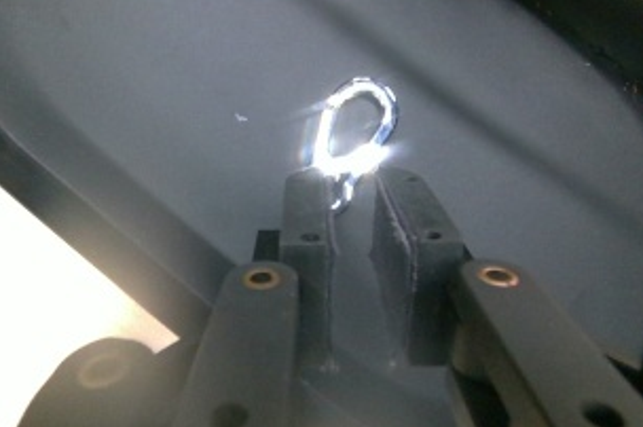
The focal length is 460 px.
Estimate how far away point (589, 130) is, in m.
0.155
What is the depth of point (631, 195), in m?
0.154
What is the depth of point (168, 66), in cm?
15.9
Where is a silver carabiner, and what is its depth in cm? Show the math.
Pixel: (343, 168)
Edge pixels: (319, 134), (385, 155)
Apparent span = sqrt((385 - 319)**2 + (155 - 134)**2) = 69 px
Actual span ~ 2.4 cm
Depth = focal length * actual span / apparent span = 460 * 2.4 / 69 = 16.0 cm
